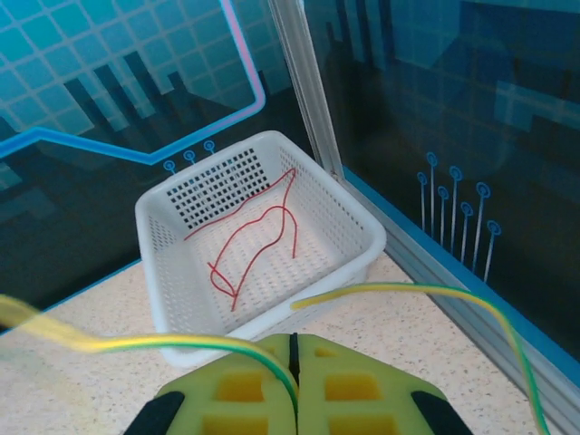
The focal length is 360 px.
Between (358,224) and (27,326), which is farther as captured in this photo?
(27,326)

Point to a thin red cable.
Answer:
[254,240]

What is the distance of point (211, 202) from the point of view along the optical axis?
61.6 centimetres

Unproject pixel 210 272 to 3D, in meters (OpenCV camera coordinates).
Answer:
(-0.124, 0.079, 0.547)

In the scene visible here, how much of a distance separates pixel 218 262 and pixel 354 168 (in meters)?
0.283

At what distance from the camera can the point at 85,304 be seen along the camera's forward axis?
1.937 ft

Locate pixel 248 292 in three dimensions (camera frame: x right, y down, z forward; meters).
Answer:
(-0.060, 0.100, 0.498)

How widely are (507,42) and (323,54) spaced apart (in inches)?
12.23

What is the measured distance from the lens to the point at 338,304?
1.458ft

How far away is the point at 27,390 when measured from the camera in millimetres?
498

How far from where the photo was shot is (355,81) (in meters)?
0.467

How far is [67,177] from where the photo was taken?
20.86 inches

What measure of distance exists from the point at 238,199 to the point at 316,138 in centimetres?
17.8

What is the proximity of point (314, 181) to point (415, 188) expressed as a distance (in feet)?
0.446

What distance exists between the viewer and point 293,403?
0.061m

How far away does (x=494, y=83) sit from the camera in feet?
0.881

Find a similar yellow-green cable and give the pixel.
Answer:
(400,288)

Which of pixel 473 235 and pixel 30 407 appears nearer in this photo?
pixel 473 235

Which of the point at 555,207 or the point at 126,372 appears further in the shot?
the point at 126,372
